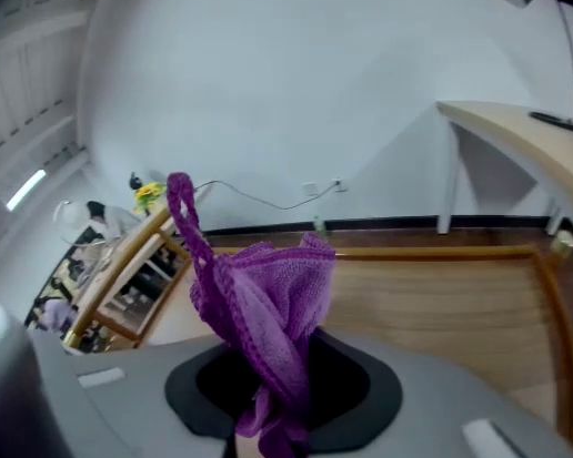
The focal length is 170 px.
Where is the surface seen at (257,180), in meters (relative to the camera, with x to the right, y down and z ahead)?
(-0.206, -0.344, 1.149)

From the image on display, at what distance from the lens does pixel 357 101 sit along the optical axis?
57.9 centimetres

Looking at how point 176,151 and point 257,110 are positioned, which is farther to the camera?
point 176,151

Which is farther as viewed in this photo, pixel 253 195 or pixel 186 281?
pixel 253 195

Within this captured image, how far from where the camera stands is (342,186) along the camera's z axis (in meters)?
0.908

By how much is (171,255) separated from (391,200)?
7.577ft

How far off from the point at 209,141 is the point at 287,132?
1.954ft

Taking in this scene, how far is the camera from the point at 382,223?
0.910m

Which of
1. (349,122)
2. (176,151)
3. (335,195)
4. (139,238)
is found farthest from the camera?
(176,151)

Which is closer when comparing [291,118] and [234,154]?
[291,118]

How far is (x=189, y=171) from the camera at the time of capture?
1.380 metres

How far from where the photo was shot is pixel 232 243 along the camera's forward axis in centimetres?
171.6

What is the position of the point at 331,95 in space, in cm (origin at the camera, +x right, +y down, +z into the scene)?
(18.8, -57.8, 61.0)

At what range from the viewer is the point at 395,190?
760 mm

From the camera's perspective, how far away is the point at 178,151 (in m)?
1.249

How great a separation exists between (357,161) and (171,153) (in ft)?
5.054

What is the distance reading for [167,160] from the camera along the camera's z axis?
141.1 centimetres

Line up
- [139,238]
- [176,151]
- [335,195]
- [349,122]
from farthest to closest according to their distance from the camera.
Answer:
[176,151]
[335,195]
[349,122]
[139,238]

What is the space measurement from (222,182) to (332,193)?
0.873 meters

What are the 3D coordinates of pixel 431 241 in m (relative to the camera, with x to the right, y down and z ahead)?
(0.774, 0.050, 0.718)

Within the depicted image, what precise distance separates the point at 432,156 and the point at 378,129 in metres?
0.270

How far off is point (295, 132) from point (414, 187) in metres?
0.658

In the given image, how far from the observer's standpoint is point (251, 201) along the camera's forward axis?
51.98 inches
